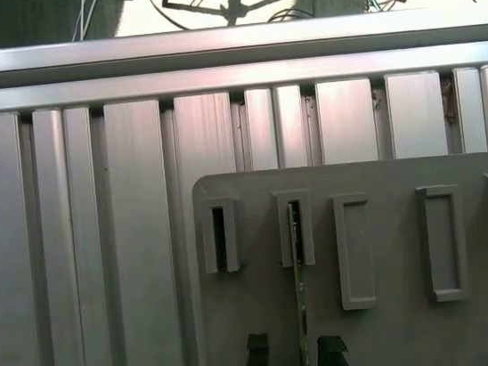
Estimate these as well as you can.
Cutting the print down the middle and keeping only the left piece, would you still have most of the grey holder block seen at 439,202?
no

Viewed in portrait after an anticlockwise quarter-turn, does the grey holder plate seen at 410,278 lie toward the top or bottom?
top

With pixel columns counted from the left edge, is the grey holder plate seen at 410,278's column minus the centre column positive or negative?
positive

